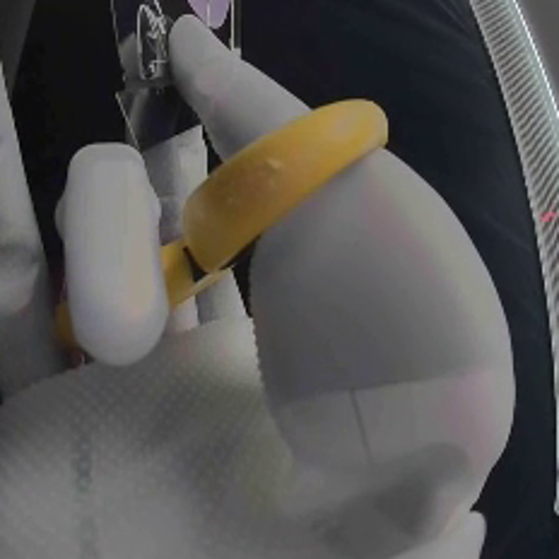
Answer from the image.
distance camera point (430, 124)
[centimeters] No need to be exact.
107 cm.
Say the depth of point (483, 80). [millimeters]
1252 mm.
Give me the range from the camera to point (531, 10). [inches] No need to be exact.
39 in.
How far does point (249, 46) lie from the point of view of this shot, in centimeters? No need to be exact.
85 cm.
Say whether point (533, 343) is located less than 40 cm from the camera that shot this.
Nope.
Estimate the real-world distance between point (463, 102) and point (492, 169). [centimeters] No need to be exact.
26 cm.
